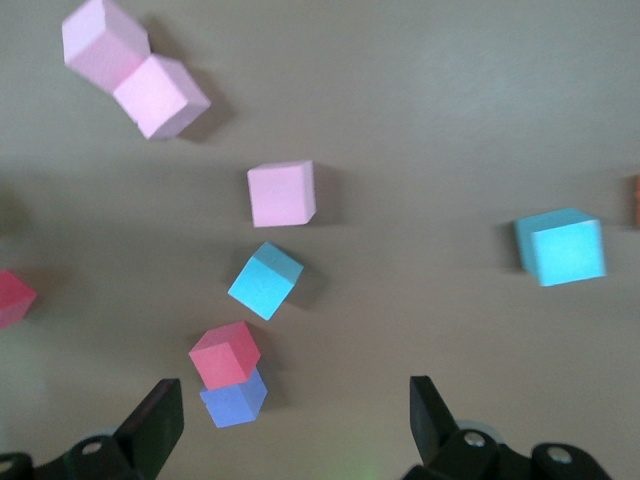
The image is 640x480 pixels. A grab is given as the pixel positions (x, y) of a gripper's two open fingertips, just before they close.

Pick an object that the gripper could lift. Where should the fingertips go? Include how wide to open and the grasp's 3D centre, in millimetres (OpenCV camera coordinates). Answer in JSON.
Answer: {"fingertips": [[248, 195], [322, 190]], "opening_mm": 87, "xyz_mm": [-42, -55, 441]}

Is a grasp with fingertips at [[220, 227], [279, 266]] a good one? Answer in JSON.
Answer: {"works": false, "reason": "finger_hits_object"}

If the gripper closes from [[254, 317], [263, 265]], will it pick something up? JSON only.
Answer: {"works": false, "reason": "finger_hits_object"}

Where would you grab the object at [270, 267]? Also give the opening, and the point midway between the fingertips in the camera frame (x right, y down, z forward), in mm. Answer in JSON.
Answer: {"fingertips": [[241, 260], [294, 297]], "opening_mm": 79, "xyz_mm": [-67, 46, 473]}

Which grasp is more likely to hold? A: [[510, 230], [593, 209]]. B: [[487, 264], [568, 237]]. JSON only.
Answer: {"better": "A", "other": "finger_hits_object"}

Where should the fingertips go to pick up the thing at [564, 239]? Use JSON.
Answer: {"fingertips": [[533, 280], [588, 211]]}

